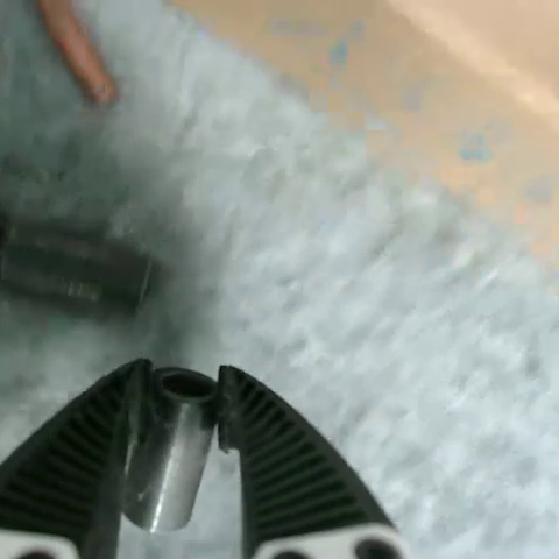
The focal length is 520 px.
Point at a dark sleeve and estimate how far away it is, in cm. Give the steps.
Pixel: (171, 447)
Opposite edges: (149, 531), (183, 369)
Apparent span = √((183 - 149)² + (531 - 369)²) = 166 px
Actual span ≈ 3.7 cm
Distance = focal length × actual span / apparent span = 520 × 3.7 / 166 = 11.6 cm
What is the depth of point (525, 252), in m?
0.172
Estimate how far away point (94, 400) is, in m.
0.107
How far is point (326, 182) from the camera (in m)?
0.158
